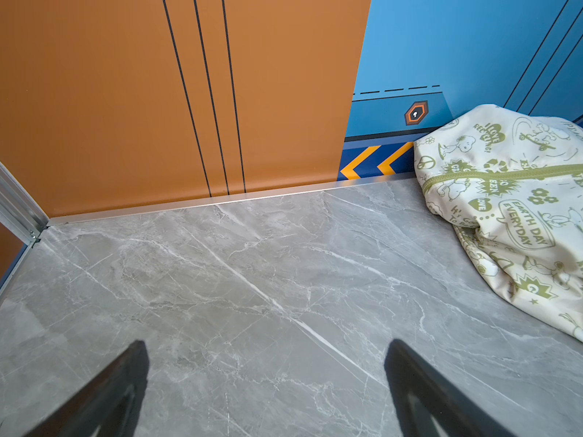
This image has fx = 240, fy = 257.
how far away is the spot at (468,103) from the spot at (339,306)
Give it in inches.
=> 17.5 inches.
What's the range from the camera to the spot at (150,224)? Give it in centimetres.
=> 41.9 centimetres.
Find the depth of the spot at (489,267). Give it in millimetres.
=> 371 millimetres.
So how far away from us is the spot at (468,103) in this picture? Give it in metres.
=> 0.496 metres.
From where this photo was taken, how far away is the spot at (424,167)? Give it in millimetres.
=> 471 millimetres.
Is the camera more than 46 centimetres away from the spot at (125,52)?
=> No.
